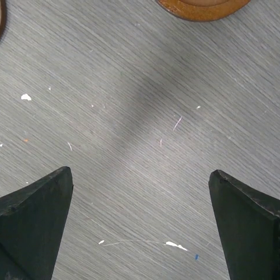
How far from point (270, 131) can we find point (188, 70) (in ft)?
0.332

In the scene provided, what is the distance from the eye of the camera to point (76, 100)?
25.1 cm

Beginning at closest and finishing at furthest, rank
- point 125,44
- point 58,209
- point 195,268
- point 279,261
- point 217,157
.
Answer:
1. point 279,261
2. point 58,209
3. point 125,44
4. point 217,157
5. point 195,268

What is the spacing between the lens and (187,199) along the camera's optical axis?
0.275 m

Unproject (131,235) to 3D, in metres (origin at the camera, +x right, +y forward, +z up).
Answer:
(-0.010, 0.297, -0.114)

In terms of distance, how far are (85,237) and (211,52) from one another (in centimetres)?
24.8

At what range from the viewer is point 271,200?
9.4 centimetres

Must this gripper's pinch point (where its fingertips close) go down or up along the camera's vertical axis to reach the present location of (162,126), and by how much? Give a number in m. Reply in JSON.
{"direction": "up", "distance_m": 0.033}

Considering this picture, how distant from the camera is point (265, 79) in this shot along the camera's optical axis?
22.9 centimetres

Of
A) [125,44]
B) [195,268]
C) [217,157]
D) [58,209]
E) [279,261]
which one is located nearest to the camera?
[279,261]

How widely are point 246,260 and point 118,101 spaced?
186 millimetres

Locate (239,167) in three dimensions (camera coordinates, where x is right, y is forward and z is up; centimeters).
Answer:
(10.3, 25.8, -2.9)

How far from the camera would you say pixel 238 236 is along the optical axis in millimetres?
102

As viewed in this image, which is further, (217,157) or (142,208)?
(142,208)

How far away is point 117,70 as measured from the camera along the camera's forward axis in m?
0.239

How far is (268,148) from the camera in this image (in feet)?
0.816

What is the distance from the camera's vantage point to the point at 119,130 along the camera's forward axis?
0.257 metres

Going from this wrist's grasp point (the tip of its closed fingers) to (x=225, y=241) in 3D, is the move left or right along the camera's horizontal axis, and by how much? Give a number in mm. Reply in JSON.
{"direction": "right", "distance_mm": 41}

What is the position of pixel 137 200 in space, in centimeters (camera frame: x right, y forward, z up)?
(-0.3, 28.1, -6.8)

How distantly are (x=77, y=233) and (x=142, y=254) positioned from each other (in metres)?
0.082

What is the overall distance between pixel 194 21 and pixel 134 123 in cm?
10.6

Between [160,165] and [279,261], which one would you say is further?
[160,165]

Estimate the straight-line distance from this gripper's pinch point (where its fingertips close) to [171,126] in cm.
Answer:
11.2

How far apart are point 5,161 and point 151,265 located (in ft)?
0.693

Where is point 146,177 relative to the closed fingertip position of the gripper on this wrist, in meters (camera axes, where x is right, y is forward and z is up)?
(0.007, 0.122, -0.020)

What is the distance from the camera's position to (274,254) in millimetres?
73

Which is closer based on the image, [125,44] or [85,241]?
[125,44]
